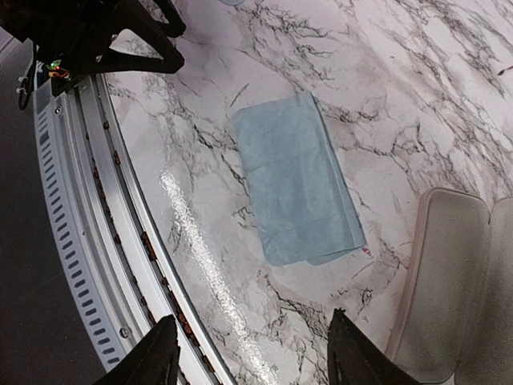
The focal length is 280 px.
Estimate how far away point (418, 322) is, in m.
0.18
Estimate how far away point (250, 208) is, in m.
0.22
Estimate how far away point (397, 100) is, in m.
0.22
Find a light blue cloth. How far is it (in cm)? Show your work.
Location: (303, 208)
Endpoints: (250, 195), (340, 170)
Size in pixels = √((340 - 250)² + (195 - 170)²) = 93 px
True size ≈ 7.6 cm
Depth = focal length · true size / size in pixels = 280 · 7.6 / 93 = 22.9 cm
